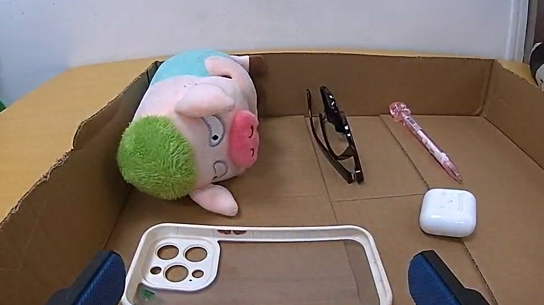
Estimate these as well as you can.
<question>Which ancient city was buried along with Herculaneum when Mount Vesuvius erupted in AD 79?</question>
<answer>Pompeii was buried in that eruption.</answer>
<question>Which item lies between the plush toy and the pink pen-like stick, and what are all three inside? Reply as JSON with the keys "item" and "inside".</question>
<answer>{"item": "glasses", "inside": "cardboard box"}</answer>
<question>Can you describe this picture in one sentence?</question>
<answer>A cardboard box holds a plush pig with green hair, a pair of dark-framed glasses, a pink pen-like stick, a small white case and a pale phone case.</answer>
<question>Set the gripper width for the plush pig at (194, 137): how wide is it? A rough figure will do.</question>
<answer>Approx. 9 centimetres</answer>
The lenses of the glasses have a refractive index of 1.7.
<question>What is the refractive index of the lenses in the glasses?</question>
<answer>The lenses have a refractive index of 1.7.</answer>
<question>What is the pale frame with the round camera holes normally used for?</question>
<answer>It is a phone case, used to protect a phone from knocks and scratches.</answer>
